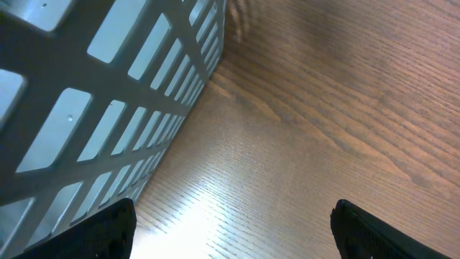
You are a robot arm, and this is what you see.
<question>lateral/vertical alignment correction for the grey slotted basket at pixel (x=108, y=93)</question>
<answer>Go 1.8 inches to the left and 1.8 inches up.</answer>
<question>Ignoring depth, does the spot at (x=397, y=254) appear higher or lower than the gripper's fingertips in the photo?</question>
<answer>In the photo, the spot at (x=397, y=254) appears lower than the gripper's fingertips.</answer>
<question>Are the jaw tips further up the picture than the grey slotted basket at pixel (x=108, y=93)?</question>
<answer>No.</answer>
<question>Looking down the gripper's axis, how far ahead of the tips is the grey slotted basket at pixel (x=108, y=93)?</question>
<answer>Approximately 0.6 inches.</answer>
